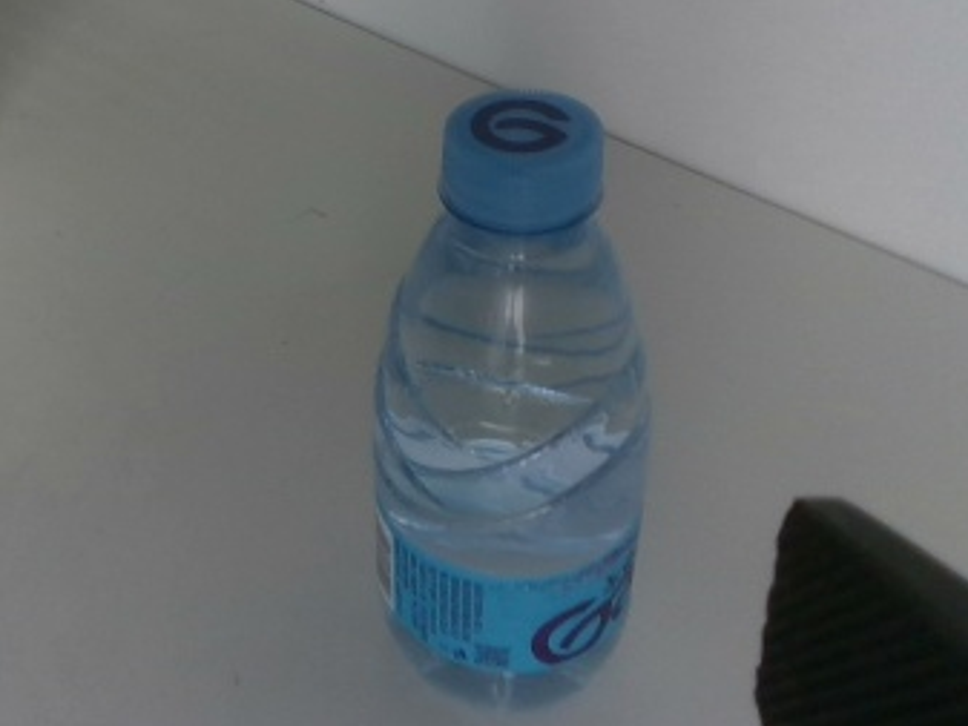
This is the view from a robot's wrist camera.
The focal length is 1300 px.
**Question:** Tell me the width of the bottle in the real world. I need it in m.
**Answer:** 0.058

